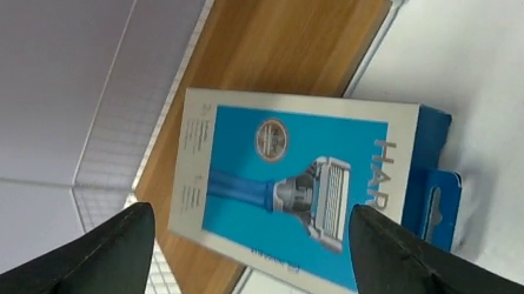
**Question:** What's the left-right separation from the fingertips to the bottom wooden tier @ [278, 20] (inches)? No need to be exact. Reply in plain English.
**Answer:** The left/right gap between the gripper fingers and the bottom wooden tier @ [278, 20] measures 1 inch right.

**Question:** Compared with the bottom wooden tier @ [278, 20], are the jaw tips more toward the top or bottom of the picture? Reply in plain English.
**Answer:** The jaw tips are closer to the bottom edge than the bottom wooden tier @ [278, 20].

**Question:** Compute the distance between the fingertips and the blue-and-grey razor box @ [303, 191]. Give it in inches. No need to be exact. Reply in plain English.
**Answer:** The gap from the gripper tips to the blue-and-grey razor box @ [303, 191] is around 5 inches.

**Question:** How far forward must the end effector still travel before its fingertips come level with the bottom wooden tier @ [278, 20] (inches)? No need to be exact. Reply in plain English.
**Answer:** Counting only the direction the gripper points, the bottom wooden tier @ [278, 20] is ahead of the jaw tips by 9 inches.

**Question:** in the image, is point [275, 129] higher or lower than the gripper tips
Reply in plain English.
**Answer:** Point [275, 129] is higher in the image.

